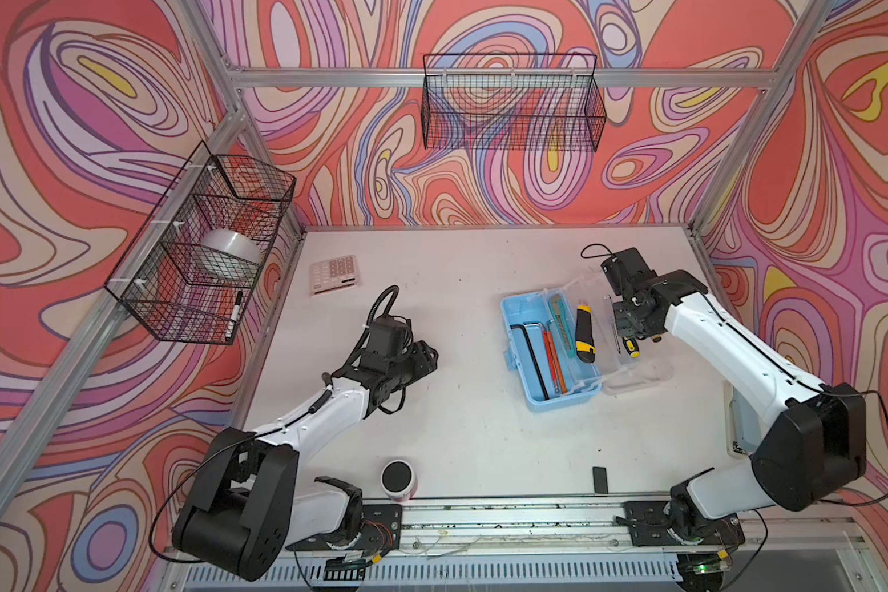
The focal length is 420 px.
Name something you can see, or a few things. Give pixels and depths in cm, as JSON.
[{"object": "yellow black utility knife", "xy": [585, 351], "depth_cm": 88.6}, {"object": "orange hex key", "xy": [560, 373], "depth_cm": 93.6}, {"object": "aluminium frame corner post", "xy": [738, 163], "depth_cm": 108.9}, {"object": "small black block", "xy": [600, 481], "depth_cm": 79.5}]
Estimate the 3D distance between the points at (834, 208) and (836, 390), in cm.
51.7
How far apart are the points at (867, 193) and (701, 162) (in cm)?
44.3
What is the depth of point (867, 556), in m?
0.728
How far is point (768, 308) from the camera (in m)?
0.974
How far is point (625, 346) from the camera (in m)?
0.852
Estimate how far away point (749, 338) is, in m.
0.507
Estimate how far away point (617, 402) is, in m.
0.906
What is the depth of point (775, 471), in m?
0.456
